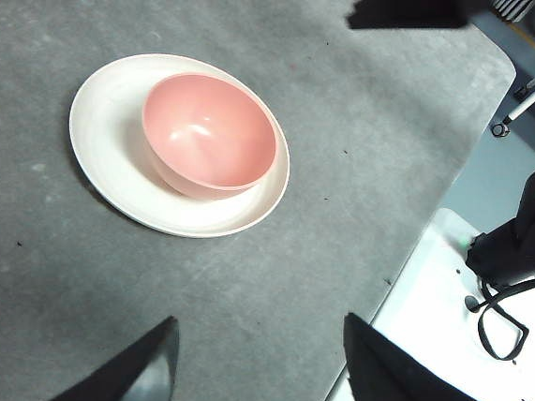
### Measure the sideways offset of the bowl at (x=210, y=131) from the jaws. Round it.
5 cm left

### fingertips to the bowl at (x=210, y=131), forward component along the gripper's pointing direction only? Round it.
~32 cm

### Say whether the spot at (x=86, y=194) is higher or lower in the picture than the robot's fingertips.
higher

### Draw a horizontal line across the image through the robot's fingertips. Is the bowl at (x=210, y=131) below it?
no

